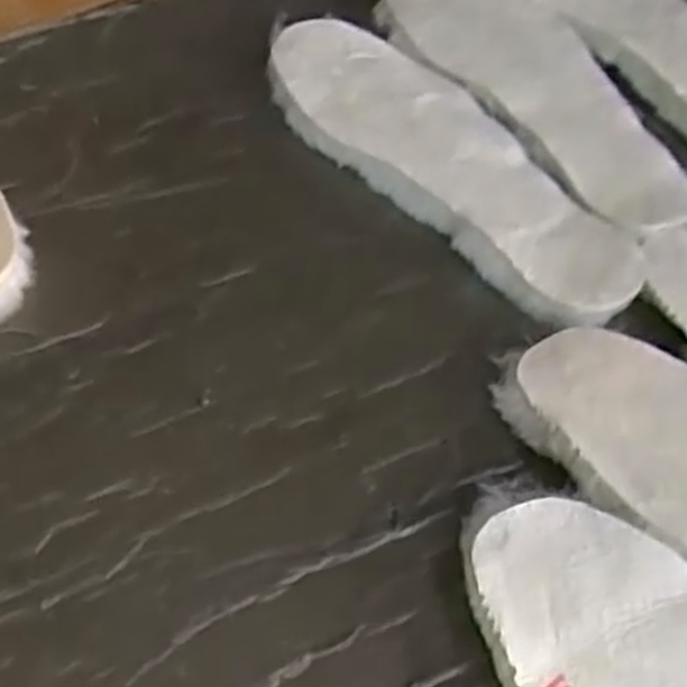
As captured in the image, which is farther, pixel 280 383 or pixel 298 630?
pixel 280 383

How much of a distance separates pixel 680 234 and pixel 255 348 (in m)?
0.223

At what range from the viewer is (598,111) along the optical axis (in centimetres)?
50.7

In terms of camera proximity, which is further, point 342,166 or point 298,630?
point 342,166

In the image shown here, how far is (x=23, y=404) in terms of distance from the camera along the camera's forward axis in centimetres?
39.9

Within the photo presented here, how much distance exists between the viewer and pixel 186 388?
40.7cm

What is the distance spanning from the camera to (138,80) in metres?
0.534

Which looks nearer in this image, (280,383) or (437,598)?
(437,598)

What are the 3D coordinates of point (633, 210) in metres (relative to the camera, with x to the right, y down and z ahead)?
(0.150, -0.069, 0.467)

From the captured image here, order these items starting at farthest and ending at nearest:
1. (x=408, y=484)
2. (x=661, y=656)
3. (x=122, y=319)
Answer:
(x=122, y=319)
(x=408, y=484)
(x=661, y=656)

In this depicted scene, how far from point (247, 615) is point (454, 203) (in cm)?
23.3

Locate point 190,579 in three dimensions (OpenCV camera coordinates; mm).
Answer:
(-60, 93, 357)

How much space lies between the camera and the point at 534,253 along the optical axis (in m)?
0.450

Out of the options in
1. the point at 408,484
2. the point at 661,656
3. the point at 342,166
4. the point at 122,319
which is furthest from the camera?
the point at 342,166

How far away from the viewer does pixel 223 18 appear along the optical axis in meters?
0.565

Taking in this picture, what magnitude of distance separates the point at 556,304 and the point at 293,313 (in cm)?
12.6

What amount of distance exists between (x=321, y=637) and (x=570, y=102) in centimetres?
32.4

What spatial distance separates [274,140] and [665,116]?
0.746 feet

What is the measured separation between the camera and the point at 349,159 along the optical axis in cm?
49.4

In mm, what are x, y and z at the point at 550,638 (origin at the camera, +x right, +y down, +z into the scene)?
(75, 107, 333)

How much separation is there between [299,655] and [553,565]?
103 millimetres

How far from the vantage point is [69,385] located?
1.335 feet

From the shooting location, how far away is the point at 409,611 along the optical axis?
35.2 centimetres
